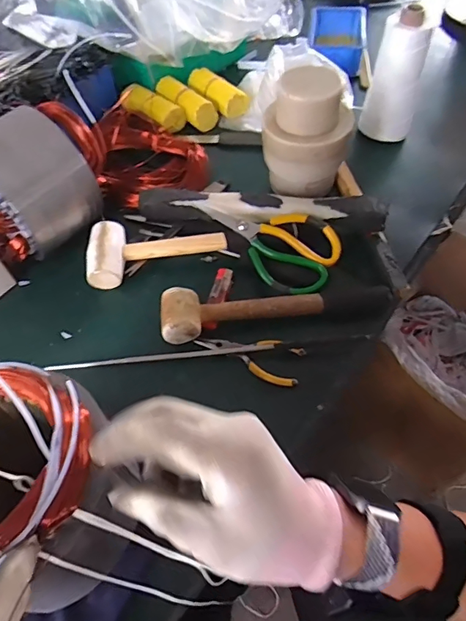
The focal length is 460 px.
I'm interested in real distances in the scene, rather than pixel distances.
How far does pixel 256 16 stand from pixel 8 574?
806 millimetres

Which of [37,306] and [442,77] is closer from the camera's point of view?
[37,306]

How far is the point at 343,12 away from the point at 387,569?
37.31 inches

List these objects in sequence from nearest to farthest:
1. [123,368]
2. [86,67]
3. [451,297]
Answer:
[123,368] → [86,67] → [451,297]

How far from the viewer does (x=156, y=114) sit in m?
0.73

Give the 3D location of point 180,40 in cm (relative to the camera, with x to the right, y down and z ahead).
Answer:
(-8.6, -44.2, 75.1)

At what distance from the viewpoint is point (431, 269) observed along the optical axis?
3.828 ft

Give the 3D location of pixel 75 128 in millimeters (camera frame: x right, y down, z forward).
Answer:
(-191, -222, 558)

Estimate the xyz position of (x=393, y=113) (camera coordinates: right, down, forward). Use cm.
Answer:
(23.8, -29.4, 68.3)

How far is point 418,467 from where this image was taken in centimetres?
111.8

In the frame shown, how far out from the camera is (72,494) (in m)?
0.29

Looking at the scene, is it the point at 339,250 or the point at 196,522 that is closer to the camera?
the point at 196,522

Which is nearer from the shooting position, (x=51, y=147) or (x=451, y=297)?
(x=51, y=147)

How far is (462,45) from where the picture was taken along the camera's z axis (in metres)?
0.95

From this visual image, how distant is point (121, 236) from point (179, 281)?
0.09 meters

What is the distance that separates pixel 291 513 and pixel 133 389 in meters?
0.30

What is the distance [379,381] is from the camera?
1.02 metres

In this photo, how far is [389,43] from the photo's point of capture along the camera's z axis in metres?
0.61

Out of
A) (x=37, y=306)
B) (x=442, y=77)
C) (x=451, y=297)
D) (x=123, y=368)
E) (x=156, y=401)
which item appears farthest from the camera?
(x=451, y=297)

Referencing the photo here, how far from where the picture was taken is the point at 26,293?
590 millimetres

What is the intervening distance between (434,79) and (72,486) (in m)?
1.04

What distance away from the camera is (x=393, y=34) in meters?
0.60

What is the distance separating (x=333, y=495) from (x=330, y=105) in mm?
443
